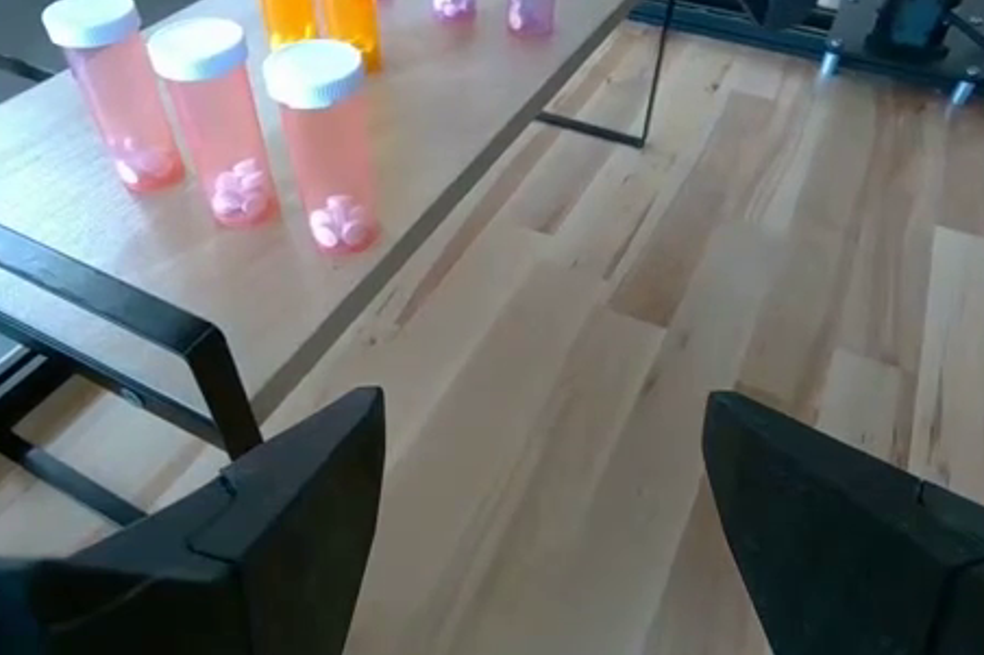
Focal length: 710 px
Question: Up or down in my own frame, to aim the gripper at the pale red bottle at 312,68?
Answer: up

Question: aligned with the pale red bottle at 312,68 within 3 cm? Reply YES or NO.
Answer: NO

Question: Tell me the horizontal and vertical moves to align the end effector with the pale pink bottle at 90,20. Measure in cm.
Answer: left 13.2, up 6.3

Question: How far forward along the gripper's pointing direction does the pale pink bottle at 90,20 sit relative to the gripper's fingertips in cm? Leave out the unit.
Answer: 12.9

